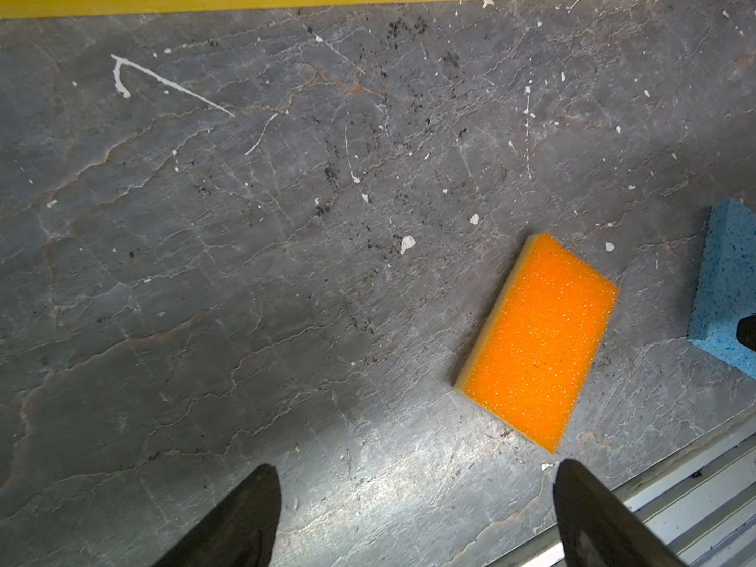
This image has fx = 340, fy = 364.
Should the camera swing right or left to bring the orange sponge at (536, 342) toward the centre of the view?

right

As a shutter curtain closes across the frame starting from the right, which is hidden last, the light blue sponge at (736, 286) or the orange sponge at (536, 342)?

the orange sponge

